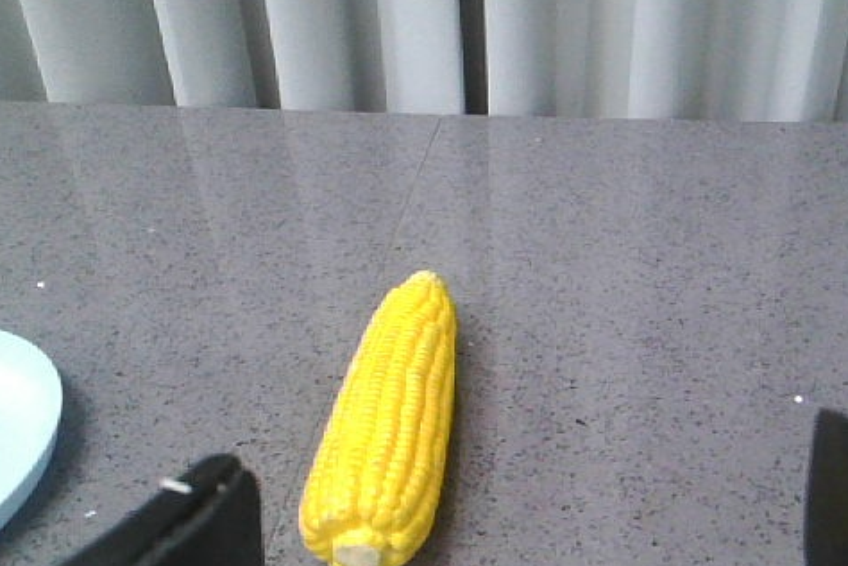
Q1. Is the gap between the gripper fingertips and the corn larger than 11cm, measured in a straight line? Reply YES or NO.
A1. YES

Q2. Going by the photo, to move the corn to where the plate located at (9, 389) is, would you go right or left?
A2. Left

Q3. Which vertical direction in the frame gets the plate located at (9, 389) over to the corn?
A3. Down

